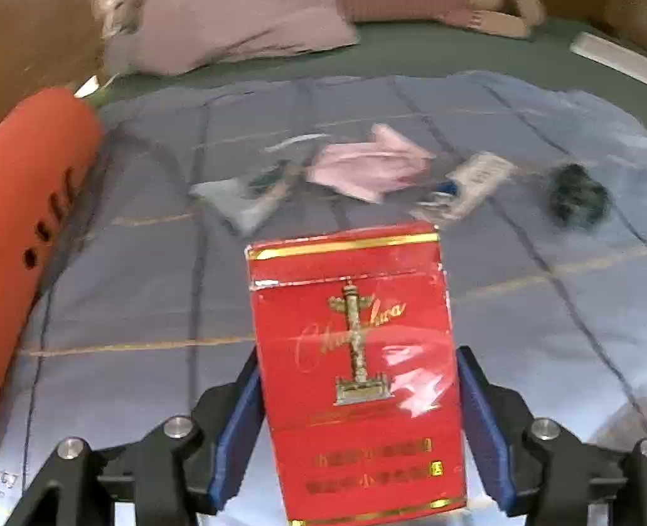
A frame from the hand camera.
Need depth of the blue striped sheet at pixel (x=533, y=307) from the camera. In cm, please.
28.9 centimetres
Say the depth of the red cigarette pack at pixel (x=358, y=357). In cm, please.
10.2 centimetres
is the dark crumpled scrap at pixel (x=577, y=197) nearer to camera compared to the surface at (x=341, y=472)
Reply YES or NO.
NO
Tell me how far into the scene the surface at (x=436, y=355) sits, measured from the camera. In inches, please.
4.0 inches
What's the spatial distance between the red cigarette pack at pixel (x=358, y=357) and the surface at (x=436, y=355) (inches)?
0.9 inches
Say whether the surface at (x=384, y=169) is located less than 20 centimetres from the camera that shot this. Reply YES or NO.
NO
